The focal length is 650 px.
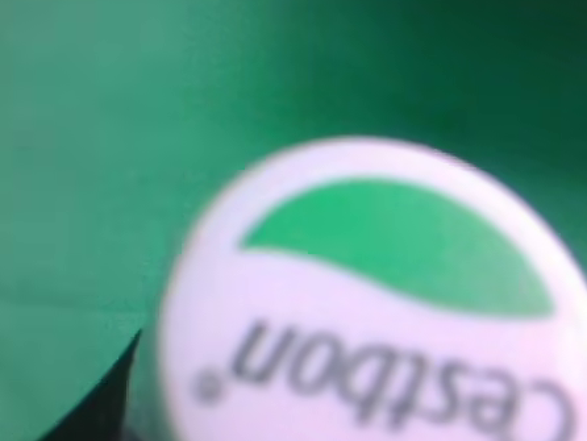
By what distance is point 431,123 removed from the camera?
0.270 metres

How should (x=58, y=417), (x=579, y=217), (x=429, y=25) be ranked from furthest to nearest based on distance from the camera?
(x=429, y=25), (x=579, y=217), (x=58, y=417)

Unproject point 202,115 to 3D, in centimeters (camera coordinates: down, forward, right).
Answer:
(-4.3, 26.3, -3.7)

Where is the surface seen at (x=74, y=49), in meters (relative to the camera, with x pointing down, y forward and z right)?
(-0.072, 0.270, -0.093)

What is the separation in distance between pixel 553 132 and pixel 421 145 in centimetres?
5.6

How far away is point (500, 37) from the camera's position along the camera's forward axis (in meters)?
0.290

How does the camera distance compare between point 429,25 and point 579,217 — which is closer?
point 579,217

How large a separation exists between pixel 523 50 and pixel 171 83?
15.3 centimetres

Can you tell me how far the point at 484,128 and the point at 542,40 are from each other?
0.183ft

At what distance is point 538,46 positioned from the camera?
0.951ft

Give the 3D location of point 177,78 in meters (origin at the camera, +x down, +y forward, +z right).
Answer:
(-0.060, 0.269, -0.049)

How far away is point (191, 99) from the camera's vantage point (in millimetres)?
265

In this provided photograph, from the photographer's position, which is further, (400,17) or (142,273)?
(400,17)

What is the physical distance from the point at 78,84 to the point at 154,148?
44 mm

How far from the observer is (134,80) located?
26.7cm

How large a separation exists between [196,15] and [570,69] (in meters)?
0.164

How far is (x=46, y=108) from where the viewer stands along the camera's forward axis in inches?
10.18

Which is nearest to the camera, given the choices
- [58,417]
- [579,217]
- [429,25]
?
[58,417]

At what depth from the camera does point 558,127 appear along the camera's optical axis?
27.4cm

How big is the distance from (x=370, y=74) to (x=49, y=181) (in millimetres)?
139

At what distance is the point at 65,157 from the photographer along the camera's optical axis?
0.251 m

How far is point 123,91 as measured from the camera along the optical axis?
10.42 inches

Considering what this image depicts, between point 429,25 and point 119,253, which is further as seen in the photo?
point 429,25
